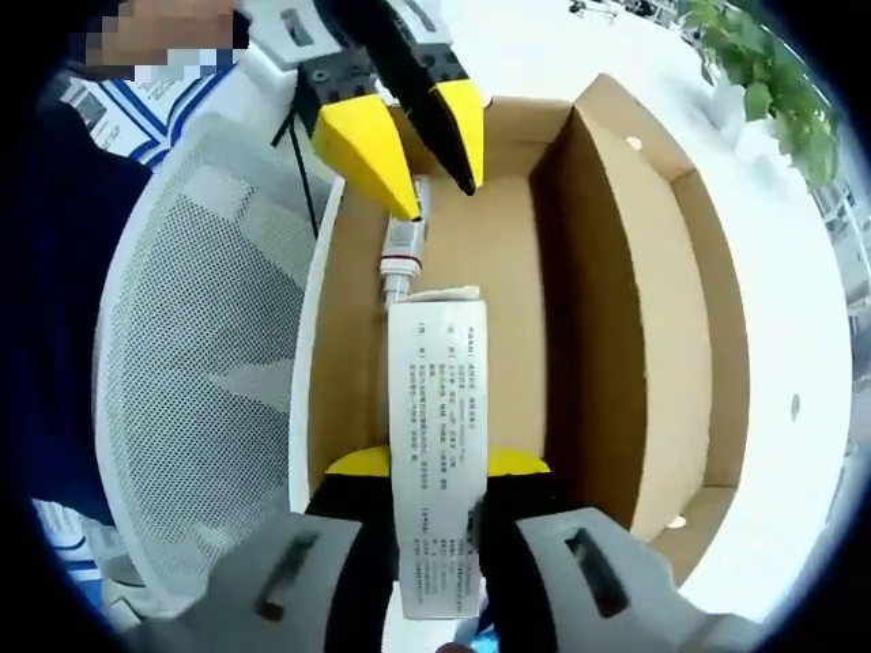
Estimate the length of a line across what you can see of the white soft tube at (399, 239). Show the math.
Actual span ≈ 2.9 cm
Opposite edges: (385, 237), (424, 244)
Apparent span = √((424 - 385)² + (244 - 237)²) = 40 px
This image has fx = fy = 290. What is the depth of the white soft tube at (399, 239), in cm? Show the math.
Depth = focal length · actual span / apparent span = 290 · 2.9 / 40 = 21.0 cm
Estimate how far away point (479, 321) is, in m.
0.082
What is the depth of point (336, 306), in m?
0.148
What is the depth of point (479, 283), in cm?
21.3
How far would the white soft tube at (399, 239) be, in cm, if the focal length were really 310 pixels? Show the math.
Depth = focal length · actual span / apparent span = 310 · 2.9 / 40 = 22.5 cm
